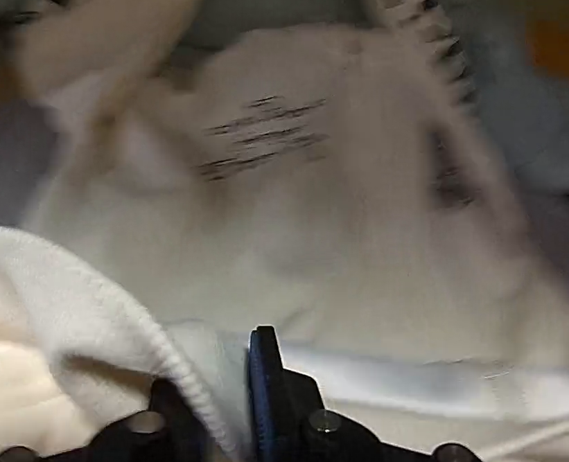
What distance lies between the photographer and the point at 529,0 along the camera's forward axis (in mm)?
903

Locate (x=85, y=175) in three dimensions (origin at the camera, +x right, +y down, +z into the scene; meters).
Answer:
(-0.132, -0.038, 0.262)

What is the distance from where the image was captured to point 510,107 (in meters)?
0.612

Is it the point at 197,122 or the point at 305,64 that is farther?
the point at 305,64

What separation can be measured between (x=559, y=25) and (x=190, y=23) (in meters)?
1.030

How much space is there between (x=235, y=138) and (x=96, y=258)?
0.165m

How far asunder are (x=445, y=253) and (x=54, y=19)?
42.0 centimetres

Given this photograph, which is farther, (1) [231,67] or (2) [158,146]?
(1) [231,67]

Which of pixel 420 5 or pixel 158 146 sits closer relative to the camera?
pixel 158 146

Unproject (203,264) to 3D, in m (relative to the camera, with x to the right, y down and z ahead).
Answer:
(-0.049, 0.020, 0.255)

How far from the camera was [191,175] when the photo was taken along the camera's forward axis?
32.2 centimetres

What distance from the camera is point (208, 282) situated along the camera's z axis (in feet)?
0.802

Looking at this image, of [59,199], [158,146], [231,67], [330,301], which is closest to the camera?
[59,199]

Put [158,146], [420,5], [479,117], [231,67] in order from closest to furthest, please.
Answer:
[158,146], [231,67], [420,5], [479,117]

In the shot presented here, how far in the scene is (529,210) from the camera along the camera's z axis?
56.1 cm

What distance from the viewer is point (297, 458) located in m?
0.077

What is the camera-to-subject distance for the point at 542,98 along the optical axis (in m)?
0.617

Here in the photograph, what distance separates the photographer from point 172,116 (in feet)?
1.159

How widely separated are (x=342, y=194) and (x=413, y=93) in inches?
6.24

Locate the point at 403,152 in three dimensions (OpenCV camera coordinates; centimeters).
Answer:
(11.2, -7.2, 38.6)

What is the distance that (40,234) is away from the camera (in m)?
0.213

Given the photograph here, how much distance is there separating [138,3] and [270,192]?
0.799 feet

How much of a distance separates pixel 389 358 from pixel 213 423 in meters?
0.188
